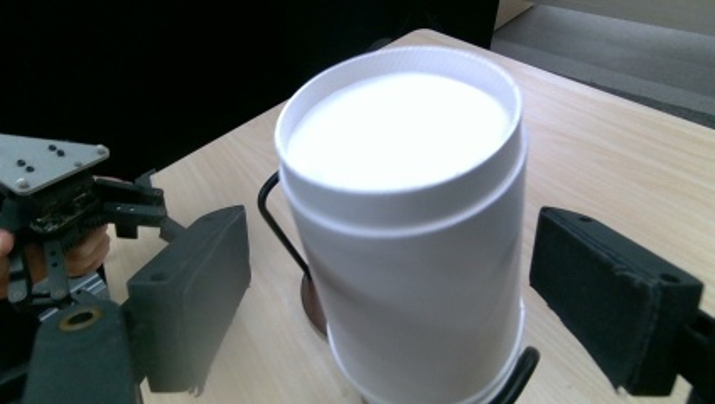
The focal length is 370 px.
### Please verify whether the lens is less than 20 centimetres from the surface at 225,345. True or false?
false

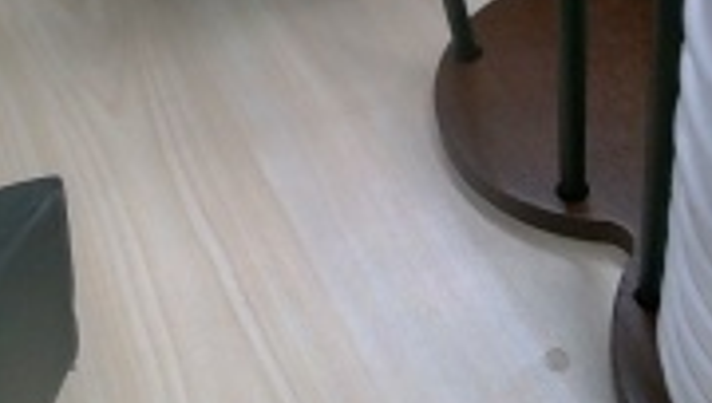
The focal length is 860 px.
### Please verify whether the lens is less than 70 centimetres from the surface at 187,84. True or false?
true

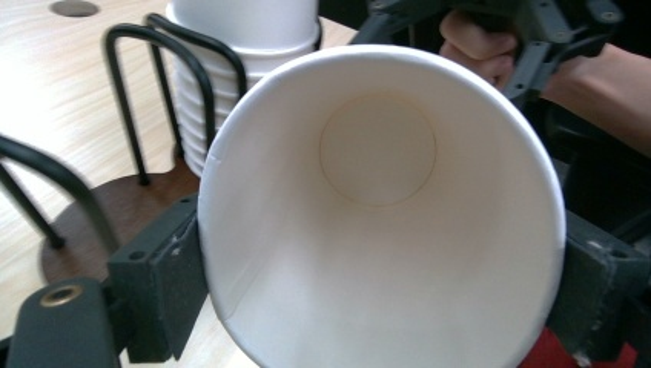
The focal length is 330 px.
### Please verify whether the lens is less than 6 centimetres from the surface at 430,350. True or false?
false

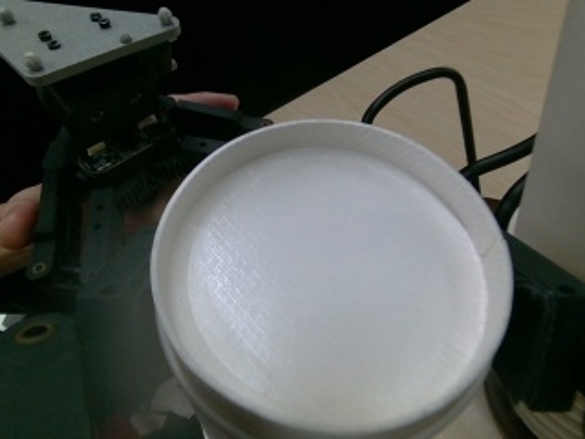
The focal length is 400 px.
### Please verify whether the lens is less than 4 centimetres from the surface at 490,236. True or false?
false

